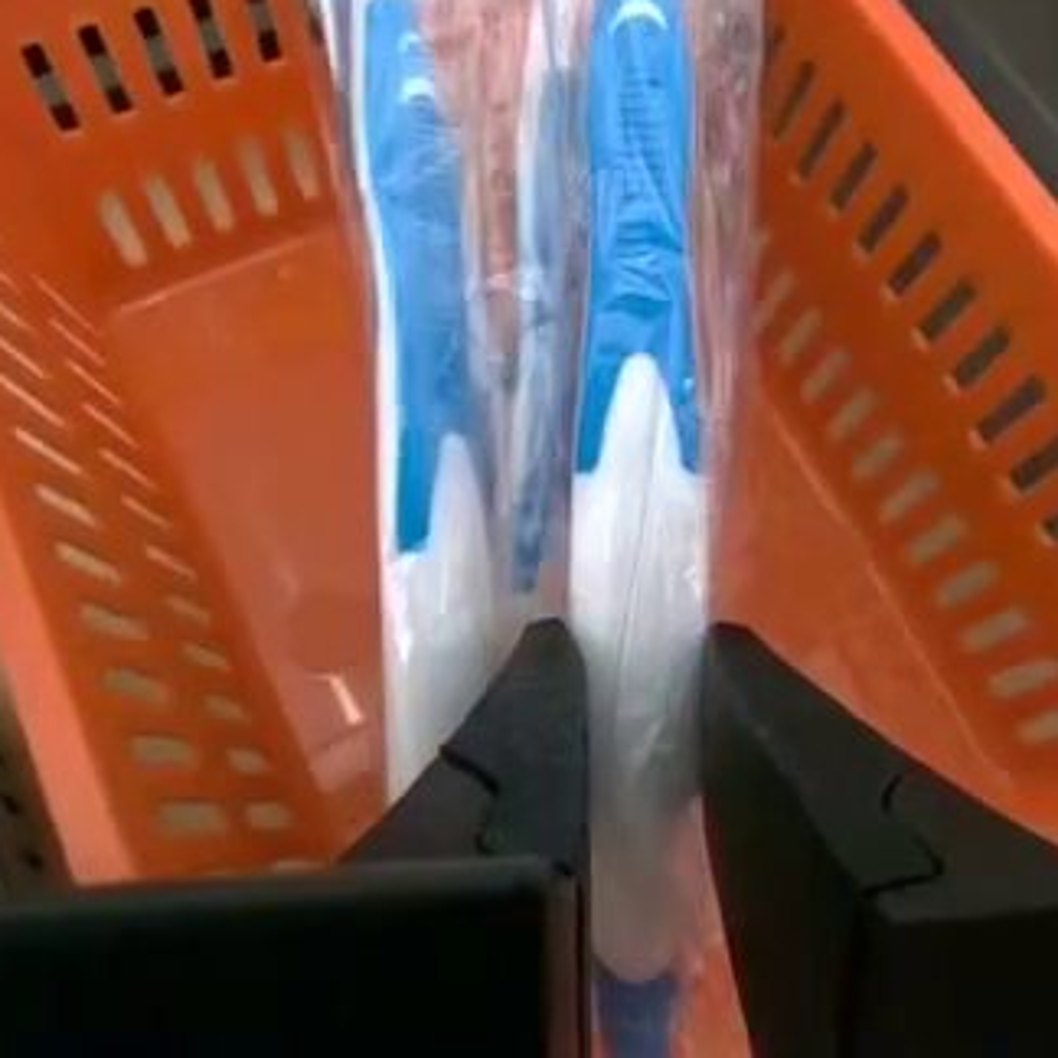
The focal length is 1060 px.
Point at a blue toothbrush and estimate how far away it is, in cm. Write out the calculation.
Location: (638, 556)
Edges: (576, 470), (700, 470)
Span in pixels = 700 - 576 = 124 px
Physical span ≈ 1.2 cm
Depth = focal length × physical span / span in pixels = 1060 × 1.2 / 124 = 10.3 cm
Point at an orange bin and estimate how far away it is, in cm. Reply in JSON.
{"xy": [1020, 553], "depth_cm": 13.1}
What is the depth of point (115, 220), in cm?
15.0
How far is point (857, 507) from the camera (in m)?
0.156
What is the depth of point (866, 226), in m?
0.133
